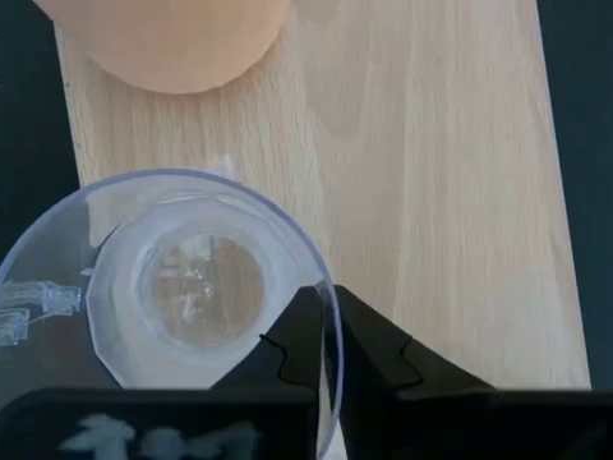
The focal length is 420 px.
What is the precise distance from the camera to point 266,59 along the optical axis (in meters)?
0.154

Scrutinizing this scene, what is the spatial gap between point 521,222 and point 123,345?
0.531ft

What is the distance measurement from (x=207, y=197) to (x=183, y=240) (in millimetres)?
19

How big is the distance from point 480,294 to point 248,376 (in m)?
0.137

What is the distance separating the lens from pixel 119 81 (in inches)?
5.78

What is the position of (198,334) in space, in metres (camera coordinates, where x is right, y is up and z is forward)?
(-0.042, -0.040, 0.156)

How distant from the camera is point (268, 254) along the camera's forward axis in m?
0.159

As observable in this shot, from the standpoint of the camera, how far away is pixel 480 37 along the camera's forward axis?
16.4 cm

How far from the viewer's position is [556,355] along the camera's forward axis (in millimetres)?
179

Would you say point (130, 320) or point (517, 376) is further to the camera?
point (517, 376)

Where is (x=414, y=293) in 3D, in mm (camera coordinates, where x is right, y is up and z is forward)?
(43, -25, 168)

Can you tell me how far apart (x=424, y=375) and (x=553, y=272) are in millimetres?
142

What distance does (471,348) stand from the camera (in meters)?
0.173

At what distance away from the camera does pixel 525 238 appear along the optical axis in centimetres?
17.3

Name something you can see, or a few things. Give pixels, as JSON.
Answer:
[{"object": "clear cup", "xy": [178, 294]}]

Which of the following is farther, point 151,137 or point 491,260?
point 491,260

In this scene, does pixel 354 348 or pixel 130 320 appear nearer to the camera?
pixel 354 348

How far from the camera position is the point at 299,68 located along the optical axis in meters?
0.156
